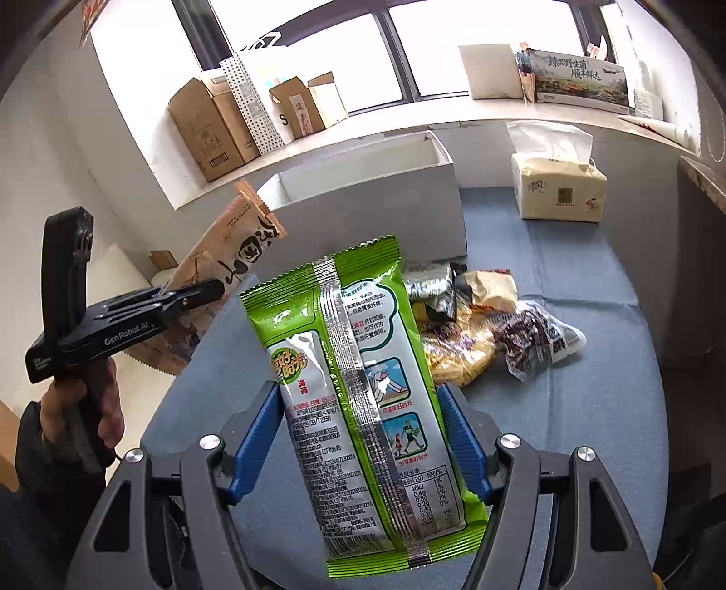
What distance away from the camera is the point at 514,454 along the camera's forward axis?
0.205 feet

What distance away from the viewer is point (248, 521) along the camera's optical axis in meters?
0.177

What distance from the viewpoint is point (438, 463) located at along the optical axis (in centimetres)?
9.1

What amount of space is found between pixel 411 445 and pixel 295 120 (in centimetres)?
95.9

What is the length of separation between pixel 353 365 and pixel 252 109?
0.946m

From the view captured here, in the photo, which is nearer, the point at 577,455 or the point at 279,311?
the point at 577,455

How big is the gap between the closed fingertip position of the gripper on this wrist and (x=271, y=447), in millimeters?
151

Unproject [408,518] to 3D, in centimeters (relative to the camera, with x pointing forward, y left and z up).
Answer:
(8.6, -1.9, -7.9)

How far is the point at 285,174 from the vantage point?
0.458 m

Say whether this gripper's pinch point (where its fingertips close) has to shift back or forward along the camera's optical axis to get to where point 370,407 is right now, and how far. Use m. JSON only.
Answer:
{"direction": "back", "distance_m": 0.028}

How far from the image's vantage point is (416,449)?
3.70 inches

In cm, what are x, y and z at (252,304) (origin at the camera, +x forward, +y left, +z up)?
(12.6, 5.0, 0.5)

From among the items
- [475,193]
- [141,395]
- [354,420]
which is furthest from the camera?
[141,395]

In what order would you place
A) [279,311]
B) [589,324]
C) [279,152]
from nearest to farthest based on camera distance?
[279,311] → [589,324] → [279,152]

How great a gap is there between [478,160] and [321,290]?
1.462 feet

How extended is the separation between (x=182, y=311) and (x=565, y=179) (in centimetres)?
44.5

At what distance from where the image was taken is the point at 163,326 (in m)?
0.156

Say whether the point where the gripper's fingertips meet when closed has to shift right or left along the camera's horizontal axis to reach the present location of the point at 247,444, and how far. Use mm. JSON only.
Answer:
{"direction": "left", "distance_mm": 33}

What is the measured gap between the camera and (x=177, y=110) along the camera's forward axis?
62.8 centimetres

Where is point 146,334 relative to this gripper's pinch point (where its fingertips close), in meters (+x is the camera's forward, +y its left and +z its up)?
(0.016, 0.141, 0.023)

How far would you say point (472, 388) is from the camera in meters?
0.206

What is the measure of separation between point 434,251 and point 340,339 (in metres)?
0.247

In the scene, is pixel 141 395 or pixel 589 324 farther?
pixel 141 395

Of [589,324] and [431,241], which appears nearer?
[589,324]

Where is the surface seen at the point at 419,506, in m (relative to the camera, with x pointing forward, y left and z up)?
(0.087, -0.024, -0.073)

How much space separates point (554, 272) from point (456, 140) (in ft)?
0.956

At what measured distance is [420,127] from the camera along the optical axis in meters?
0.398
